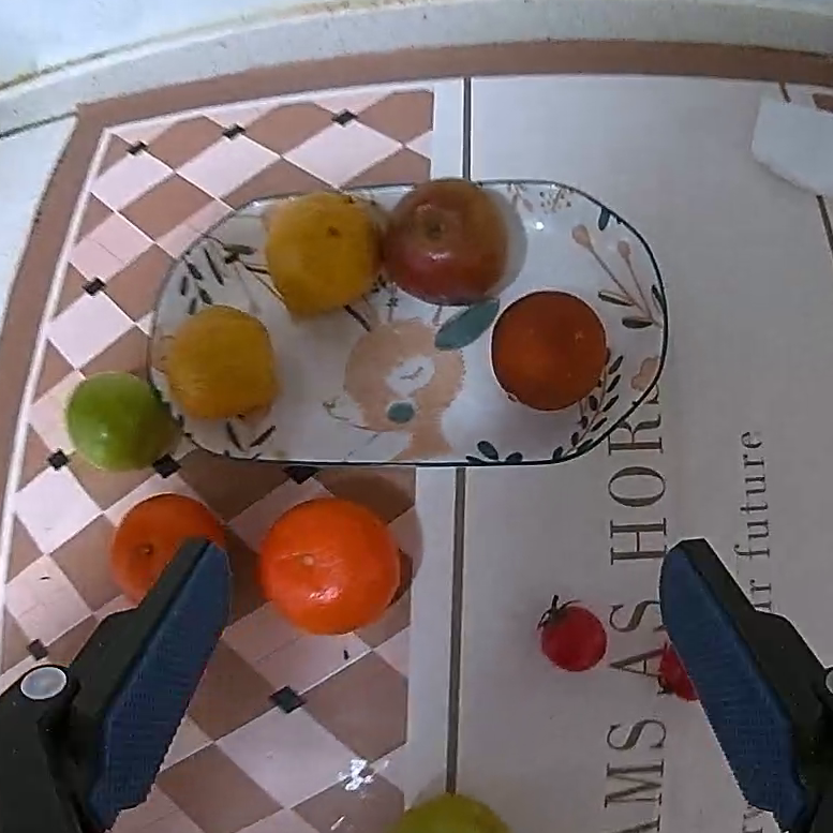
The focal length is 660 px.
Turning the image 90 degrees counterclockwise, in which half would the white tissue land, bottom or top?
Top.
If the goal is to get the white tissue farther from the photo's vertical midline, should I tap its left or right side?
Left.
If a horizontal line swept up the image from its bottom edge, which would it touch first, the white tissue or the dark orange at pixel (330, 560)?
The dark orange.
